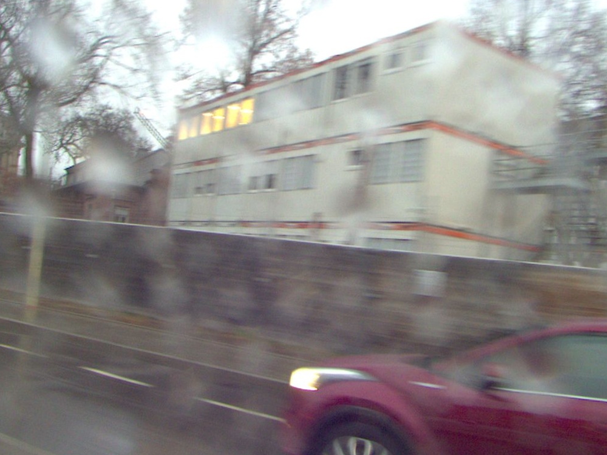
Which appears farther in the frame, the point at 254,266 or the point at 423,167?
the point at 423,167

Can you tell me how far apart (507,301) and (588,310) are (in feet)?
4.08

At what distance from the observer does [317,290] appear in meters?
11.8

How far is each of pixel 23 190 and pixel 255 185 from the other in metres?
10.5

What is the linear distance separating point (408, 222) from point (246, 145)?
32.5 feet

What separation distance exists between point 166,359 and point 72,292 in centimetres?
677

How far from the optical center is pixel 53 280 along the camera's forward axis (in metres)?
15.2

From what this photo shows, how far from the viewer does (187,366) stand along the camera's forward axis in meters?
8.94

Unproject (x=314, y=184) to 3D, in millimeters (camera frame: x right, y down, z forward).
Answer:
(356, -1437, 21339)

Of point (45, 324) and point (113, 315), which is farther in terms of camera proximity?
point (113, 315)

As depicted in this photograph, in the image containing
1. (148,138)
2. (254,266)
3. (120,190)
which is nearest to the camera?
(254,266)

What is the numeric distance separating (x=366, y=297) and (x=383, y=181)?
7.96 meters

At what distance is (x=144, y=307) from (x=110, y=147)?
56.8m

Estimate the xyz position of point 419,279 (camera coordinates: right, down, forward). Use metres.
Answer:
(2.06, 0.92, 10.94)

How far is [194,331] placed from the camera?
12110 millimetres

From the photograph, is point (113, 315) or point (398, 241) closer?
point (113, 315)

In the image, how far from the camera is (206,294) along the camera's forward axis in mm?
12926

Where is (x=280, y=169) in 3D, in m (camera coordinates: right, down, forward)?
(-0.93, -2.12, 23.12)

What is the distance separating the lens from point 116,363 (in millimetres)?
8632

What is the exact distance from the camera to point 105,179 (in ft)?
156

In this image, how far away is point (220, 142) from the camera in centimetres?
2723

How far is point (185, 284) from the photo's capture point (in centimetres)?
1316

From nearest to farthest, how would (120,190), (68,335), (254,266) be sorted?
(68,335) → (254,266) → (120,190)
